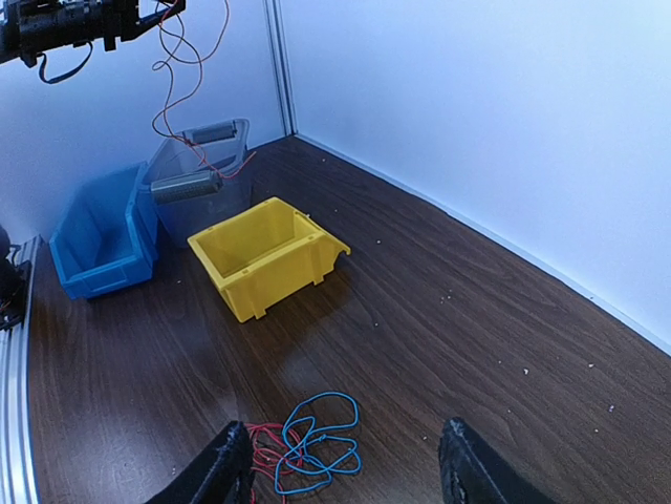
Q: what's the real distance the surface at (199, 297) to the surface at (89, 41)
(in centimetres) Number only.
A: 36.6
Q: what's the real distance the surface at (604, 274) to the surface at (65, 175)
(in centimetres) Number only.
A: 104.5
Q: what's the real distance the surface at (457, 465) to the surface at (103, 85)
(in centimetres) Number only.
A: 86.7
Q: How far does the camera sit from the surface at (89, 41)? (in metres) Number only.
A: 0.292
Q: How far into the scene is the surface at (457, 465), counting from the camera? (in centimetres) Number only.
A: 7.8
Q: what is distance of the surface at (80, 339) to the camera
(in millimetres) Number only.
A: 408
